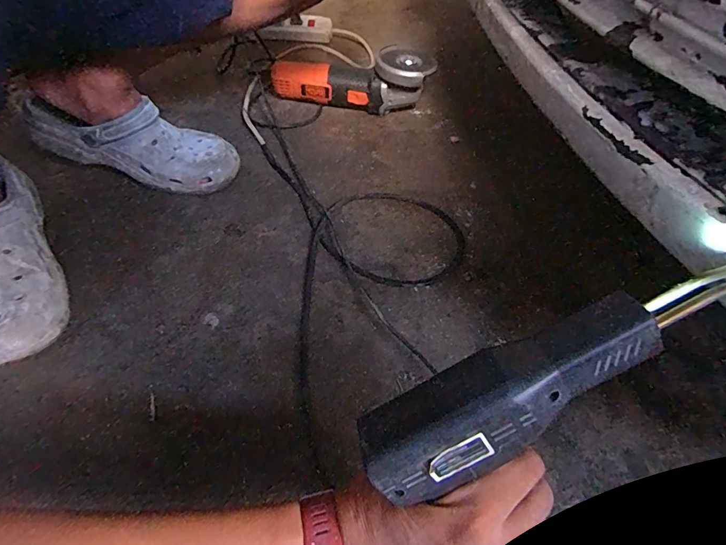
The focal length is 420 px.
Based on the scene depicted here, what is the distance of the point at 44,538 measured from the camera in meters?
0.19

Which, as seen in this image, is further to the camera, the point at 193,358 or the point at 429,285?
the point at 429,285

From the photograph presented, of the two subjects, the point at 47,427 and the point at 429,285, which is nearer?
the point at 47,427

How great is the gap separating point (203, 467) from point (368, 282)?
0.27 metres

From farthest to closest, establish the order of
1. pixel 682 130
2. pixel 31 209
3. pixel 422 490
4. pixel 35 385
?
pixel 31 209, pixel 35 385, pixel 682 130, pixel 422 490

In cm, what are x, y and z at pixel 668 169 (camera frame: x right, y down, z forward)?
(18.8, -6.3, 25.0)

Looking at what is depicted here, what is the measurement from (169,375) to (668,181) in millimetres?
461

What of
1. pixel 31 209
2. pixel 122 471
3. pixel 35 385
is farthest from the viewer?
pixel 31 209

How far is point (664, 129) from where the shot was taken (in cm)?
26.3

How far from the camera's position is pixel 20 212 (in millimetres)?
493

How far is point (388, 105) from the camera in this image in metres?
0.74

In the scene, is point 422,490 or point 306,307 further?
point 306,307

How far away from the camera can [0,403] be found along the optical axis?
41.5cm

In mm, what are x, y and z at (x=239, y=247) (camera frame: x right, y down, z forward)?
(-163, -33, 555)

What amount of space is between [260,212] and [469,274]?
11.95 inches

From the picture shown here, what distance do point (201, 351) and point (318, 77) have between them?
0.51m

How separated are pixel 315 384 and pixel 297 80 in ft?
1.79

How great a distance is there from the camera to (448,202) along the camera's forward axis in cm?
62.4

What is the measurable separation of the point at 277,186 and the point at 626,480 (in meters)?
0.56

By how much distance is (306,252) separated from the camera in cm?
55.0

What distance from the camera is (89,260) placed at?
52.8 centimetres

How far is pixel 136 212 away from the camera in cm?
58.5

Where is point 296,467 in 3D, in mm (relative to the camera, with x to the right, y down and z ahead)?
(-60, 177, 380)
